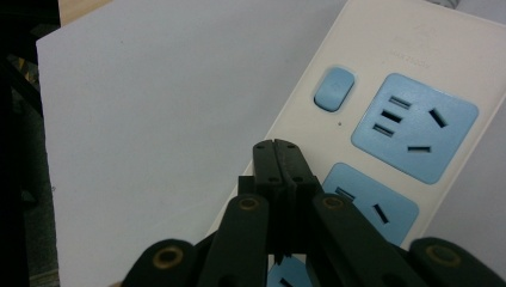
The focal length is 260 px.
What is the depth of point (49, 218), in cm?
100.1
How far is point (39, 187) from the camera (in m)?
1.04
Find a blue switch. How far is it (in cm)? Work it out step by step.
Pixel: (334, 90)
Edge pixels: (321, 108), (345, 69)
Apparent size = √((345 - 321)² + (108 - 69)²) = 46 px
True size ≈ 1.9 cm
Depth = focal length × true size / apparent size = 260 × 1.9 / 46 = 10.7 cm
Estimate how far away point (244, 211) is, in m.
0.07
